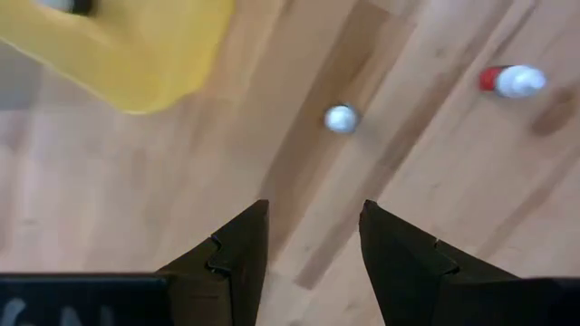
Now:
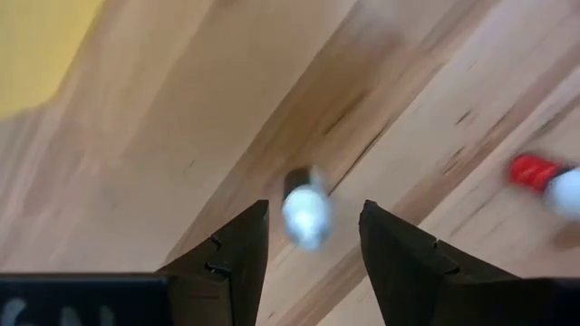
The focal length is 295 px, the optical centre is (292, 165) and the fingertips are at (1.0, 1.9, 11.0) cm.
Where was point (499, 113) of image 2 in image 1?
[466, 44]
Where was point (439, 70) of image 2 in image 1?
[415, 27]
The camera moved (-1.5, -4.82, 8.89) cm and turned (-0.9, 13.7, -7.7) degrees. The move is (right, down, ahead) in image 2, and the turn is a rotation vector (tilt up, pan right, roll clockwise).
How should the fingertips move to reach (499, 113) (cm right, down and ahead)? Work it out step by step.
Same point in image 1: (466, 44)
Lens distortion: small
Corrected for the turn = (466, 44) rotated by (0.9, -13.7, 7.7) degrees = (395, 69)
Shift in x = 395 - 499 = -104 px
Pixels from centre = 395 - 292 = 103 px
Depth = (focal length * move right - pixels from centre * move ahead) / shift = (295 * (-1.5) - 103 * 8.89) / (-104) = (-442.5 - 915.67) / (-104) = -1358.17 / (-104) = 13.1 cm
Right of the camera = (x - centre x) * depth / focal length = (499 - 292) * 13.1 / 295 = 9.2 cm
Down from the camera = (y - centre y) * depth / focal length = (113 - 165) * 13.1 / 295 = -2.3 cm
From the fingertips = (right, down, depth) - fingertips = (9.2, -2.3, 13.1) - (1.0, 1.9, 11.0) = (8.2, -4.2, 2.1) cm
Between the fingers? no
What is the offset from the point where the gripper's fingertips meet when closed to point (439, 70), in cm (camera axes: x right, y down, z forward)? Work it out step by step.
Same point in image 1: (415, 27)
Lens distortion: small
Corrected for the turn = (415, 27) rotated by (0.9, -13.7, 7.7) degrees = (355, 44)
Shift in x = 355 - 439 = -84 px
Pixels from centre = 355 - 292 = 63 px
Depth = (focal length * move right - pixels from centre * move ahead) / shift = (295 * (-1.5) - 63 * 8.89) / (-84) = (-442.5 - 560.07) / (-84) = -1002.57 / (-84) = 11.9 cm
Right of the camera = (x - centre x) * depth / focal length = (439 - 292) * 11.9 / 295 = 5.9 cm
Down from the camera = (y - centre y) * depth / focal length = (70 - 165) * 11.9 / 295 = -3.8 cm
From the fingertips = (right, down, depth) - fingertips = (5.9, -3.8, 11.9) - (1.0, 1.9, 11.0) = (4.9, -5.7, 0.9) cm
Between the fingers? no
